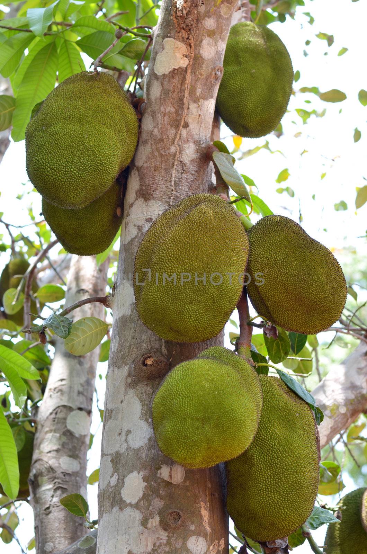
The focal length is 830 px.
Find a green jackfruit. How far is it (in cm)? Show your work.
Pixel: (275, 468)
Edge pixels: (260, 541), (290, 390)
Apparent size = √((290 − 260)² + (541 − 390)²) = 154 px
Physical size ≈ 38.0 cm
Depth = focal length × physical size ÷ apparent size = 830 × 38.0 ÷ 154 = 204.8 cm
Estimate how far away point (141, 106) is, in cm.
253.2
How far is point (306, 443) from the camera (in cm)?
211.3
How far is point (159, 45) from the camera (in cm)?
250.7
